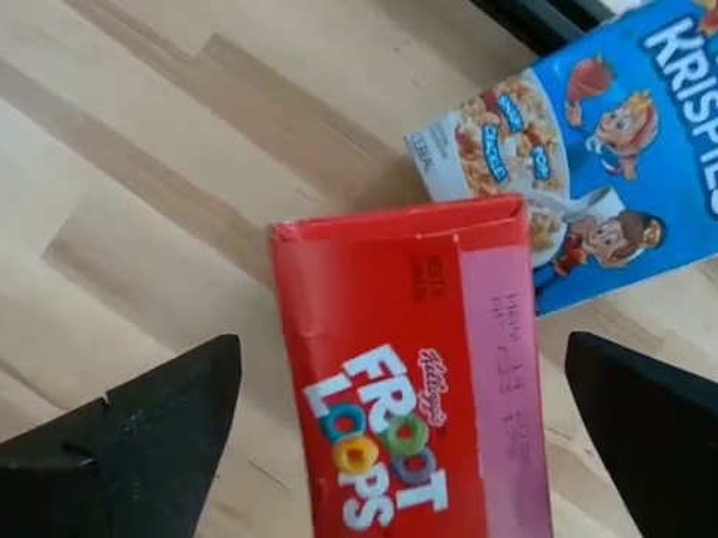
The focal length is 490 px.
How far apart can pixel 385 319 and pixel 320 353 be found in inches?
0.46

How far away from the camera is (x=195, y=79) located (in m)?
0.192

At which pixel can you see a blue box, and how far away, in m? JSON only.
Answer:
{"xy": [654, 135], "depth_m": 0.140}

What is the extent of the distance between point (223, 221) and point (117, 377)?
0.078 m

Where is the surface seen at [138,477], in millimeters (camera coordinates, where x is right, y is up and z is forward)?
(-31, -29, 67)

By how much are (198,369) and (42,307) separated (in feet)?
0.486

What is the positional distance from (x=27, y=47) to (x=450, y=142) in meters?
0.168

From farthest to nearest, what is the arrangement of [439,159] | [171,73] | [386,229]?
[171,73] > [439,159] > [386,229]

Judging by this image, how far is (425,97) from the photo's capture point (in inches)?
7.75

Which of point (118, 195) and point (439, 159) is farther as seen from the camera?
point (118, 195)

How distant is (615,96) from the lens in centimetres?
14.0

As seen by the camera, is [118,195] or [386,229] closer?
[386,229]

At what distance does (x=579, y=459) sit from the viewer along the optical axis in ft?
0.695

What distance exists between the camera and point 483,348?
78 mm

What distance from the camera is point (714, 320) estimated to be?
210mm

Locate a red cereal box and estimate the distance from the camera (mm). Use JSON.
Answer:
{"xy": [416, 372], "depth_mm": 77}

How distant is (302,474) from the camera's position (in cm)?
20.6

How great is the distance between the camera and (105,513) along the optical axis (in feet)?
0.198

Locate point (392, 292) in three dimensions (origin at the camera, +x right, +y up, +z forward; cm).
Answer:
(0.5, -0.4, 7.7)
